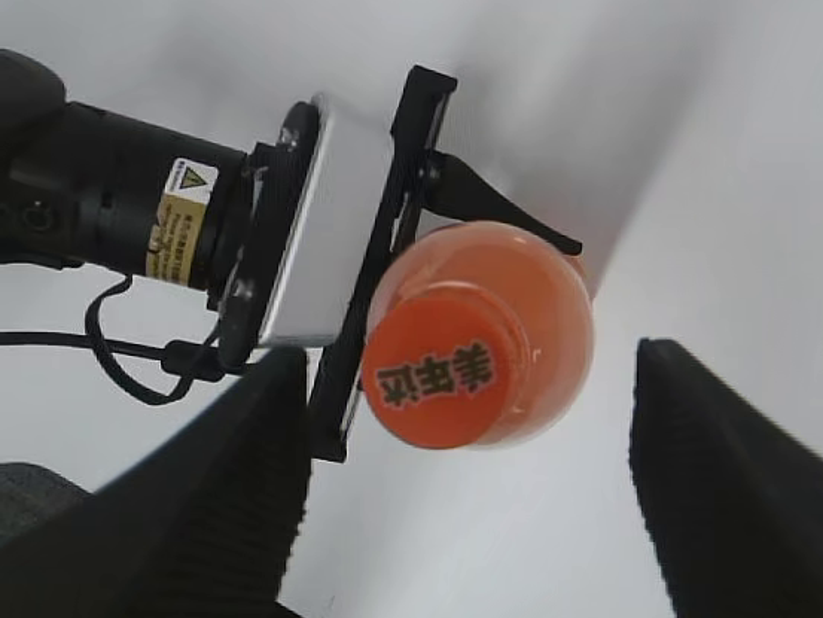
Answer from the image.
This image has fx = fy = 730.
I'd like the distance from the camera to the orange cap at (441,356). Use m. 0.134 m
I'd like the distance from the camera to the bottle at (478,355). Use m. 0.134 m
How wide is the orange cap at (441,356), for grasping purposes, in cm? 3.0 cm
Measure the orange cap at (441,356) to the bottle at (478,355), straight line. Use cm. 0.7 cm
